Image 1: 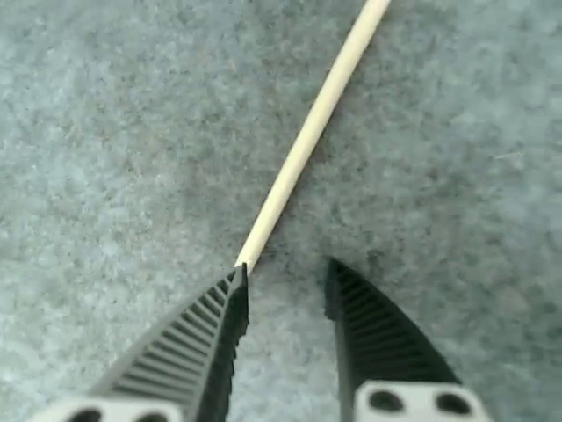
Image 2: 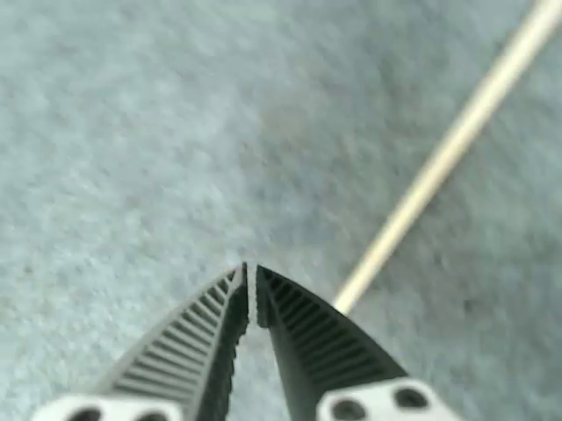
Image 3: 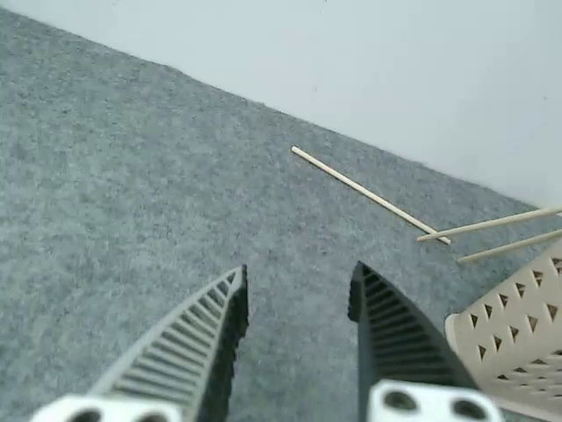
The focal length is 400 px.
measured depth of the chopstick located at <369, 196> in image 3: 42 centimetres
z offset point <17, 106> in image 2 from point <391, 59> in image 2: 5 centimetres
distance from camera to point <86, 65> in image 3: 40 centimetres
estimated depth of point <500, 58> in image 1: 10 centimetres
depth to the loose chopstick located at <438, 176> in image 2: 15 centimetres
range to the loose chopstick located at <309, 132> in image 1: 11 centimetres
